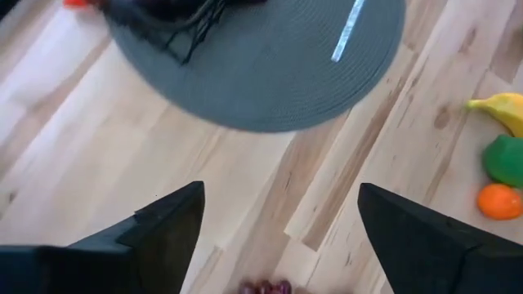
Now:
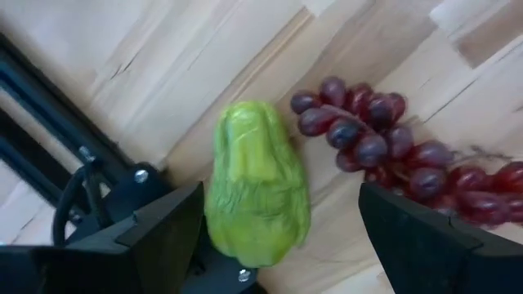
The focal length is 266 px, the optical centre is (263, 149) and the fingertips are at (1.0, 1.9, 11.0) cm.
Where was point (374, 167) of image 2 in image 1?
out of view
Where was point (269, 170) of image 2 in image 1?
out of view
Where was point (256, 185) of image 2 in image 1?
out of view
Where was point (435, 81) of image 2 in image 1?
[301, 263]
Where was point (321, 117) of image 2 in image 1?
out of view
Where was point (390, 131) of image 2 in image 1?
out of view
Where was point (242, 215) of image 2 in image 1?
out of view
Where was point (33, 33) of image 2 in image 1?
out of view
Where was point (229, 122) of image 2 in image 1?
out of view
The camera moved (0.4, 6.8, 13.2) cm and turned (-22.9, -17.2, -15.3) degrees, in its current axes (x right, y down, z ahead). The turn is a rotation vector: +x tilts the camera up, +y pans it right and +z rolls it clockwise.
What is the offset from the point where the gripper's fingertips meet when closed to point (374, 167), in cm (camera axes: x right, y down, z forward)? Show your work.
Same point in image 1: out of view, so can't triangulate
Estimated depth ≈ 15.1 cm
Right of the camera = (x − centre x) × depth ÷ focal length = (374 − 263) × 15.1 ÷ 266 = 6.3 cm
Down from the camera = (y − centre y) × depth ÷ focal length = (167 − 149) × 15.1 ÷ 266 = 1.0 cm
From the fingertips = (right, down, depth) − fingertips = (6.3, 1.0, 15.1) − (1.0, 1.9, 11.0) = (5.3, -0.9, 4.1) cm
Between the fingers? no
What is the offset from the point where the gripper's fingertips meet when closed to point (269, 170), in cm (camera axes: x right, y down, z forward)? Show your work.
Same point in image 1: out of view, so can't triangulate
Estimated depth ≈ 14.9 cm
Right of the camera = (x − centre x) × depth ÷ focal length = (269 − 263) × 14.9 ÷ 266 = 0.3 cm
Down from the camera = (y − centre y) × depth ÷ focal length = (170 − 149) × 14.9 ÷ 266 = 1.2 cm
From the fingertips = (right, down, depth) − fingertips = (0.3, 1.2, 14.9) − (1.0, 1.9, 11.0) = (-0.7, -0.7, 3.9) cm
Between the fingers? no
